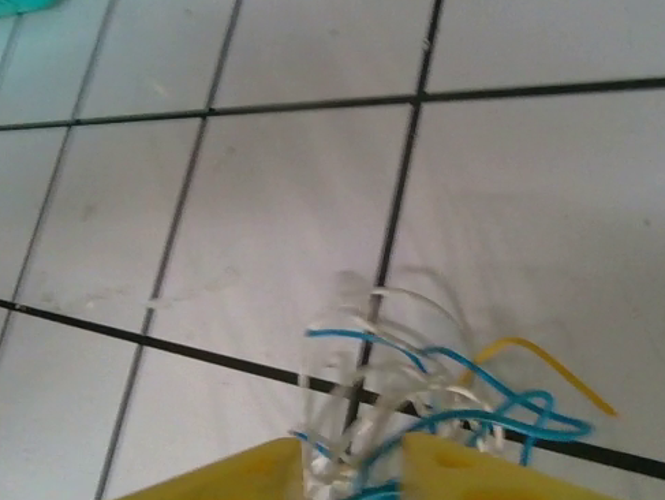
Please tell me the depth of the spot at pixel (318,245) as seen from the camera.
(A) 5 inches (B) 7 inches

B

Quick one: depth of the spot at pixel (362,51)?
(A) 8 inches (B) 17 inches (C) 4 inches

A

Pick the nearer of the spot at pixel (131,375) and the spot at pixel (86,219).
(A) the spot at pixel (131,375) (B) the spot at pixel (86,219)

A

How far back from the lens is the spot at pixel (389,182)?
(A) 7 inches (B) 4 inches

A

Distance of the spot at pixel (234,81) from the lens?
(A) 5 inches (B) 9 inches (C) 2 inches (D) 3 inches

B

